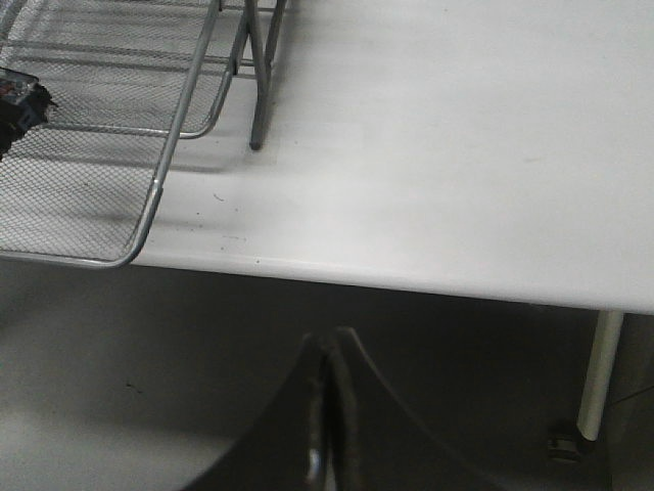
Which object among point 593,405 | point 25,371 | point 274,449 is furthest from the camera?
point 25,371

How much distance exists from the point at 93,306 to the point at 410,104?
94.5cm

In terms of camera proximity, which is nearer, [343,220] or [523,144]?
[343,220]

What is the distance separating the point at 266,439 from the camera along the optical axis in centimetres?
7.2

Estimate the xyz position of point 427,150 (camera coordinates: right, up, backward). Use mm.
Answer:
(92, 73, -445)

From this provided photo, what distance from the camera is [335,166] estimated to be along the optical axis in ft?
1.448

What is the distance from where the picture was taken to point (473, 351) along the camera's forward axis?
3.333ft

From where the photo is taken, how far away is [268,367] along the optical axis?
1056mm

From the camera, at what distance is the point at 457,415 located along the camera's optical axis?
971mm

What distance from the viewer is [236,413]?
1.022 meters

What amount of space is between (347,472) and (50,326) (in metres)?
1.246

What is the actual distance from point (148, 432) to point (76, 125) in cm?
78.7

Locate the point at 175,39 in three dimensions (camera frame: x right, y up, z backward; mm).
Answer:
(-150, 196, -513)

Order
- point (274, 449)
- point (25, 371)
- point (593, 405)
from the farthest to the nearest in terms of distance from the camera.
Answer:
point (25, 371) → point (593, 405) → point (274, 449)

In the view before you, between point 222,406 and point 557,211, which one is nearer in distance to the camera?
point 557,211

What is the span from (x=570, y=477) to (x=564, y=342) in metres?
0.245

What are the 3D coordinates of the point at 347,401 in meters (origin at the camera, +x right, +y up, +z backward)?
(0.004, -0.027, -0.082)

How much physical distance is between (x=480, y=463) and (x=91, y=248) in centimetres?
81.7

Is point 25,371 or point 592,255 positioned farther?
point 25,371

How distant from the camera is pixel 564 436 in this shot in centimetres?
93.7

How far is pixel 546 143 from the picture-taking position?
1.457 feet

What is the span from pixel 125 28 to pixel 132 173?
18.1 cm

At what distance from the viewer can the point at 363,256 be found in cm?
39.9
